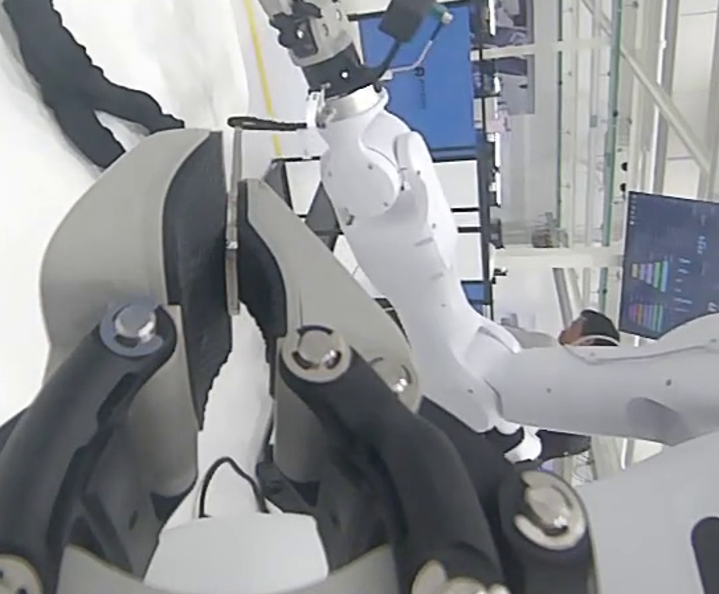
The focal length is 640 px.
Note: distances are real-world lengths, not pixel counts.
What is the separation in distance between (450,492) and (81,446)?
0.142 feet

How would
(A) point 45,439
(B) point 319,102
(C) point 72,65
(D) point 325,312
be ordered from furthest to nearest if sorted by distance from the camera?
(B) point 319,102, (C) point 72,65, (D) point 325,312, (A) point 45,439

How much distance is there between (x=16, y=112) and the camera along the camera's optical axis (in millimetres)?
348

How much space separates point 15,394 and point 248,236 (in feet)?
1.065

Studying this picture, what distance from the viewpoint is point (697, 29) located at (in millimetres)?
4975

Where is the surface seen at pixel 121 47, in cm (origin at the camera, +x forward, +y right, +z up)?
(46.6, -18.9, 19.9)

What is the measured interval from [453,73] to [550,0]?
1.502 meters

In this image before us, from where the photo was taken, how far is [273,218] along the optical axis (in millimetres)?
121

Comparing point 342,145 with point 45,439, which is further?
point 342,145

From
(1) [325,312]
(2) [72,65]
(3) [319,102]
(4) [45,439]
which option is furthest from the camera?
(3) [319,102]

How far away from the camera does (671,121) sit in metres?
5.223

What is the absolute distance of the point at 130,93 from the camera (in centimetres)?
43.7

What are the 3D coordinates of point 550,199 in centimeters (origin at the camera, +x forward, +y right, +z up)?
(585.5, 163.3, 85.6)

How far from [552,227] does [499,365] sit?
5496 mm

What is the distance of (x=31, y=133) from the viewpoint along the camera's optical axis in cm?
36.3

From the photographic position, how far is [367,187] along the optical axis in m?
0.628

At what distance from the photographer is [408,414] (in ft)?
0.286

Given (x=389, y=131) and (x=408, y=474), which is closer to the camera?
(x=408, y=474)

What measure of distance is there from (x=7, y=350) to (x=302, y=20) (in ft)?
1.240

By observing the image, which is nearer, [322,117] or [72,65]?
[72,65]

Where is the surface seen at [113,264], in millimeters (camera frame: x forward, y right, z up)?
(98, -39, 4)

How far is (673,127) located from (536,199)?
1160 millimetres

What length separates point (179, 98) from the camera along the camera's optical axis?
560 mm
